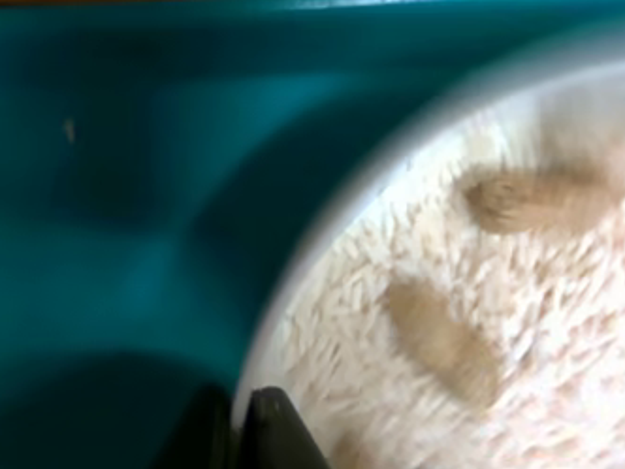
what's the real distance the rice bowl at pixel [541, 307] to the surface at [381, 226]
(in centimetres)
About 3.1cm

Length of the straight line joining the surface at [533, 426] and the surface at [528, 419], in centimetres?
About 0.2cm

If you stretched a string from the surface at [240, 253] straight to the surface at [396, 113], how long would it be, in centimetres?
About 4.2cm

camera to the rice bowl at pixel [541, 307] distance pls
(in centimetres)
About 11.0cm

